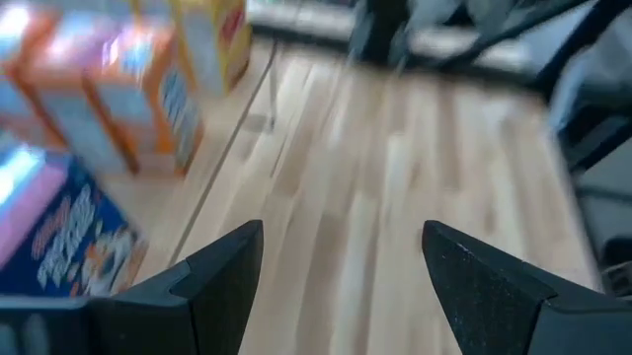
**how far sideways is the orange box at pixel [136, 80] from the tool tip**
0.138m to the left

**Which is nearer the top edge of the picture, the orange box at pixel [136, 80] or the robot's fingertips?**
the orange box at pixel [136, 80]

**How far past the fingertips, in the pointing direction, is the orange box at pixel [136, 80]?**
0.137m

